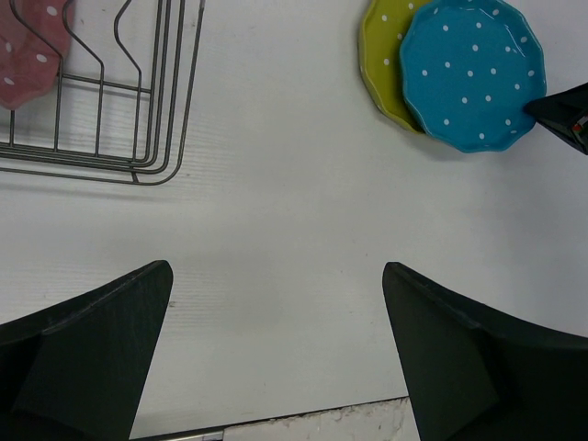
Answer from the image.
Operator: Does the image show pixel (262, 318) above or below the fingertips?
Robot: below
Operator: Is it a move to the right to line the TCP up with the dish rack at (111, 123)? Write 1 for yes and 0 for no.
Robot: 0
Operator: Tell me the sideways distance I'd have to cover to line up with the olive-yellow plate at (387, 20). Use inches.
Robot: 4.6 inches to the right
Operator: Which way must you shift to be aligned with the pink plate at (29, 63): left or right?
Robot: left
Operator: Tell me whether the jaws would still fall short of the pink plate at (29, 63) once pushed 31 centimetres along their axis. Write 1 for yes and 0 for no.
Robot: 0
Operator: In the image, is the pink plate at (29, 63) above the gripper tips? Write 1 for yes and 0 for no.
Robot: 1
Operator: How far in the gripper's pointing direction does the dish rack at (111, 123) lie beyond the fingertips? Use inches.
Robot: 7.7 inches
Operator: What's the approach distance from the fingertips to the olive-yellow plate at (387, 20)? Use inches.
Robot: 14.4 inches
